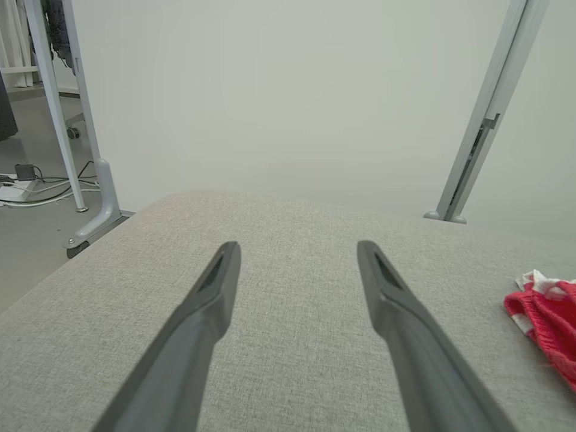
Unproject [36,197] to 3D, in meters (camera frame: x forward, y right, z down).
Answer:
(1.205, -1.004, -0.073)

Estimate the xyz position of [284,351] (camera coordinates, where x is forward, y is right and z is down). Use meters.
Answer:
(0.218, -0.003, 0.099)

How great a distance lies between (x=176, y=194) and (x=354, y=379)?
35.6 cm

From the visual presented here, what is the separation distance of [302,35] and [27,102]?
2.854 meters

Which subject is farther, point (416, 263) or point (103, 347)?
point (416, 263)

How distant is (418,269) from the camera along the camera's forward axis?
0.309m

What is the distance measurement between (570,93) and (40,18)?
1.258 metres

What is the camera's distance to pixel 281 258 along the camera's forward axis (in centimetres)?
31.5

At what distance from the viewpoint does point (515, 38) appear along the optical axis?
551mm

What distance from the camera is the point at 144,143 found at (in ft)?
2.609

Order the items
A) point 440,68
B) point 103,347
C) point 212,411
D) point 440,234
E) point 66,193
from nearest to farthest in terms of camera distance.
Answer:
point 212,411, point 103,347, point 440,234, point 440,68, point 66,193

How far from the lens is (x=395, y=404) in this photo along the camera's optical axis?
0.187 metres

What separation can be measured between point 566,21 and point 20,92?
11.181 ft

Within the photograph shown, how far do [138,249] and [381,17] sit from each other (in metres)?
0.606

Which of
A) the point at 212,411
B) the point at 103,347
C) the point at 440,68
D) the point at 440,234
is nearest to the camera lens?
the point at 212,411

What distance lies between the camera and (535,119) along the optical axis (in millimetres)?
603

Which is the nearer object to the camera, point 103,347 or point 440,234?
point 103,347

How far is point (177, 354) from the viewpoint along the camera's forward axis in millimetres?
65

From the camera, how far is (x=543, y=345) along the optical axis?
0.674 ft

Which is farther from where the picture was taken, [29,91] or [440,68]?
[29,91]

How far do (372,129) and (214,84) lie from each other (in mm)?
381

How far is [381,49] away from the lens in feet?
1.949

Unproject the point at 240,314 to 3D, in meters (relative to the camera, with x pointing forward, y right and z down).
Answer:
(0.245, -0.039, 0.081)
